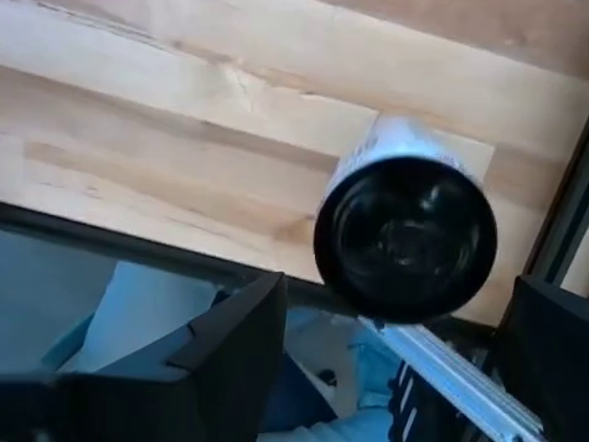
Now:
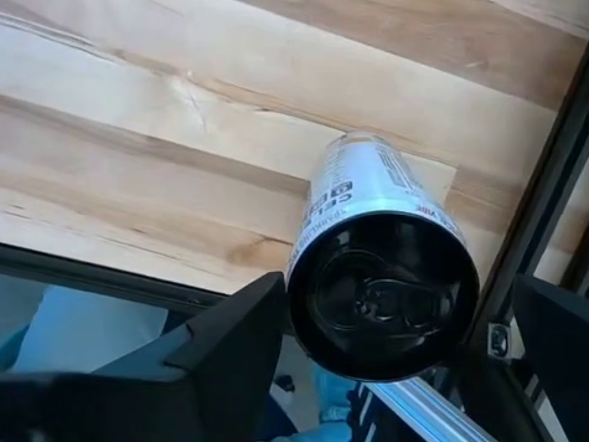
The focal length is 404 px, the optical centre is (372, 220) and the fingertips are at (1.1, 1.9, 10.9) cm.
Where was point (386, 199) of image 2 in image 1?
[407, 146]
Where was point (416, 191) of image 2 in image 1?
[437, 145]
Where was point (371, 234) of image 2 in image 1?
[393, 179]
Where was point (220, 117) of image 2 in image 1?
[267, 101]
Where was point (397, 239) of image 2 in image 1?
[417, 184]
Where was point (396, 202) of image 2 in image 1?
[416, 149]
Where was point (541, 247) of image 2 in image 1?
[582, 228]
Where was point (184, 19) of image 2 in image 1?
[236, 11]
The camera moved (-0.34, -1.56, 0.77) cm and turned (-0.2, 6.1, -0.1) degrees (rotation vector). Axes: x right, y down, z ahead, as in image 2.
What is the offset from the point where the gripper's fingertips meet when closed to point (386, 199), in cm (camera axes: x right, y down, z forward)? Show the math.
Match in image 1: (407, 146)
Lens distortion: small
Without the rotation = (407, 146) rotated by (0.2, -6.1, 0.1) degrees = (364, 145)
Disparity in y = 145 − 199 = -54 px
Pixels from centre = 145 − 220 = -75 px
Depth = (focal length × move down − pixels from centre × move ahead) ÷ disparity = (404 × (-1.56) − (-75) × 0.77) ÷ (-54) = (-630.24 − (-57.75)) ÷ (-54) = -572.49 ÷ (-54) = 10.6 cm
Right of the camera = (x − centre x) × depth ÷ focal length = (386 − 372) × 10.6 ÷ 404 = 0.4 cm
Down from the camera = (y − centre y) × depth ÷ focal length = (199 − 220) × 10.6 ÷ 404 = -0.6 cm
From the fingertips = (right, down, depth) − fingertips = (0.4, -0.6, 10.6) − (1.1, 1.9, 10.9) = (-0.7, -2.5, -0.3) cm
Would closing now pinch that exact spot? no
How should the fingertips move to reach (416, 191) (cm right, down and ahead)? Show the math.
Match in image 1: (437, 145)
Lens distortion: small
Without the rotation = (437, 145) rotated by (0.2, -6.1, 0.1) degrees = (394, 144)
Disparity in y = 144 − 191 = -47 px
Pixels from centre = 144 − 220 = -76 px
Depth = (focal length × move down − pixels from centre × move ahead) ÷ disparity = (404 × (-1.56) − (-76) × 0.77) ÷ (-47) = (-630.24 − (-58.52)) ÷ (-47) = -571.72 ÷ (-47) = 12.2 cm
Right of the camera = (x − centre x) × depth ÷ focal length = (416 − 372) × 12.2 ÷ 404 = 1.3 cm
Down from the camera = (y − centre y) × depth ÷ focal length = (191 − 220) × 12.2 ÷ 404 = -0.9 cm
From the fingertips = (right, down, depth) − fingertips = (1.3, -0.9, 12.2) − (1.1, 1.9, 10.9) = (0.2, -2.8, 1.3) cm
Would closing now pinch that exact spot? no
